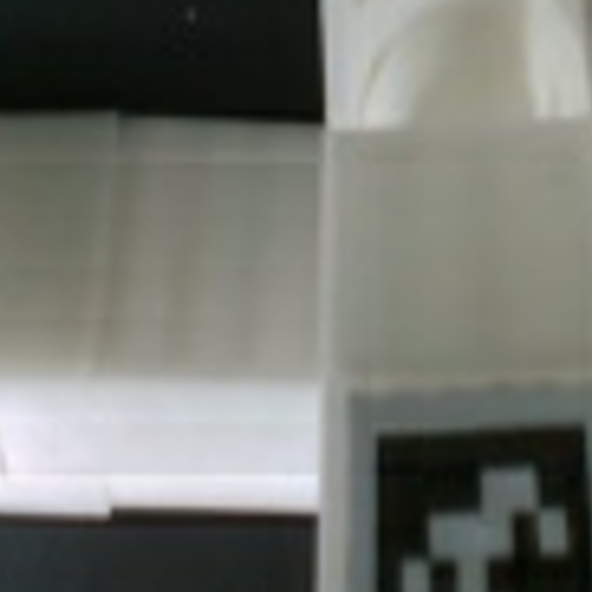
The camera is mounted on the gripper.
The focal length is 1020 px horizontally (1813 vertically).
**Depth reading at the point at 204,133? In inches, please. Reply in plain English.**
That's 6.6 inches.

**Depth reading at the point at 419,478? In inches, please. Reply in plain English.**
That's 3.0 inches.

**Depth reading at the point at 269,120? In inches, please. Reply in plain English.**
That's 6.7 inches.

